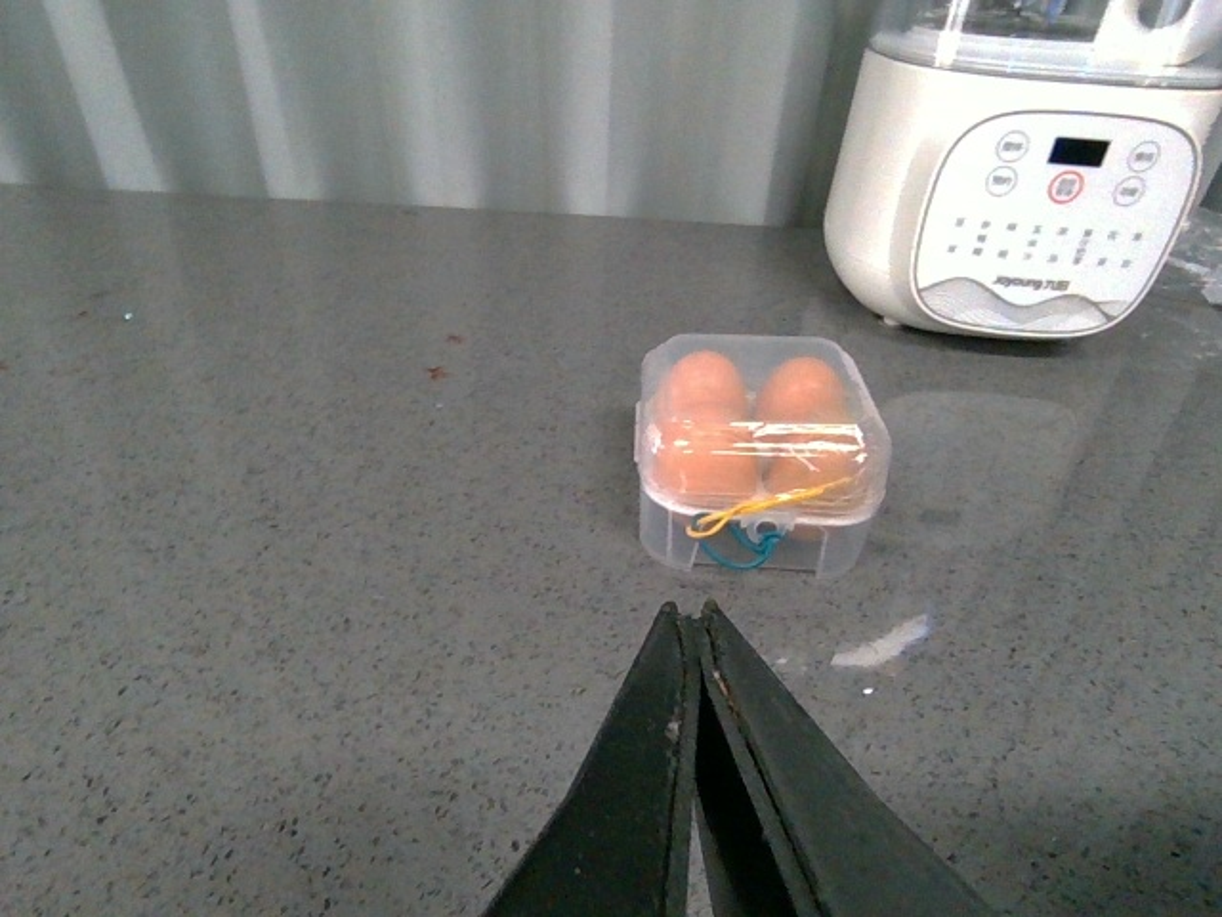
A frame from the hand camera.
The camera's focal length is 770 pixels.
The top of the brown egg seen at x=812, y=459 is 0.061 metres above the countertop.
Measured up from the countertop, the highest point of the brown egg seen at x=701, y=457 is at 0.059 metres.
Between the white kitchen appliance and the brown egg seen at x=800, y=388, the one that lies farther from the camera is the white kitchen appliance.
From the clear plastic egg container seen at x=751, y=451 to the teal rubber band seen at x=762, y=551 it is 0.041 metres.
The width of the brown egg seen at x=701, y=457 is 0.039 metres.
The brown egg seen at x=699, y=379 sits 0.329 metres from the camera.
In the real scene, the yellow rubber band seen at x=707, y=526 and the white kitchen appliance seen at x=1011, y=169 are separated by 0.305 metres, point to point.
